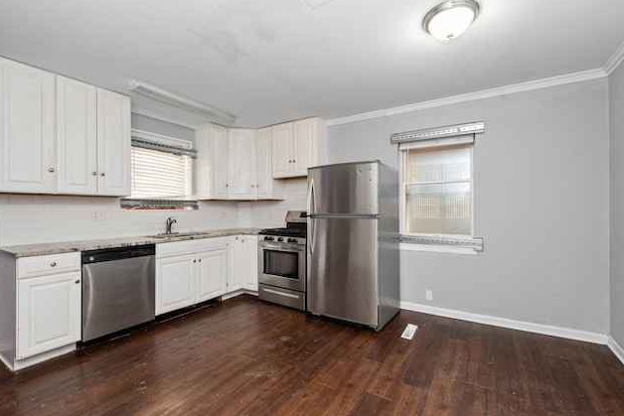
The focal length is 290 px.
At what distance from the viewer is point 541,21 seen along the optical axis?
1864mm

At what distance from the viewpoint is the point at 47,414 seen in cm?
172

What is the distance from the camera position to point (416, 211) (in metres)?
3.49

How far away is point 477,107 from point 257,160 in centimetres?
289

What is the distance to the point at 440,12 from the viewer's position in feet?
5.69

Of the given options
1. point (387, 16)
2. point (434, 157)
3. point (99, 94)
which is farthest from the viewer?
point (434, 157)

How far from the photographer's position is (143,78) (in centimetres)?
271

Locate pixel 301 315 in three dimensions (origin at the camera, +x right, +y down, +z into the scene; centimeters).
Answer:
(-12, 125, 333)

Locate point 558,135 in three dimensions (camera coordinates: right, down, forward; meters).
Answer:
(2.34, -0.69, 2.71)

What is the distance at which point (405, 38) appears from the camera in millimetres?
2064

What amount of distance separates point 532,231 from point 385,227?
4.65 ft

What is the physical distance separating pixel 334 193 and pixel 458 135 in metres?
1.51

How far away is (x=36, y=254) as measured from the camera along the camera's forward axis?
2231 mm

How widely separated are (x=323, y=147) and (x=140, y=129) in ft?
7.48

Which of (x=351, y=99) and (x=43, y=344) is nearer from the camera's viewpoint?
(x=43, y=344)

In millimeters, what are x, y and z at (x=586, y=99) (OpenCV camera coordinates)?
(2514, -991, 2611)

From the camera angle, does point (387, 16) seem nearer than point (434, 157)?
Yes

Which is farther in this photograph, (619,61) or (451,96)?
(451,96)

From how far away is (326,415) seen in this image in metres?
1.71

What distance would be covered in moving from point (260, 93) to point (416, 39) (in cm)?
163

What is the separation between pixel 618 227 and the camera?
7.74 feet

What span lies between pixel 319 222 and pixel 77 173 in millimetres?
2397

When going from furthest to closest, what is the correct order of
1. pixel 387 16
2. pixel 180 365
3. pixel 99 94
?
pixel 99 94
pixel 180 365
pixel 387 16
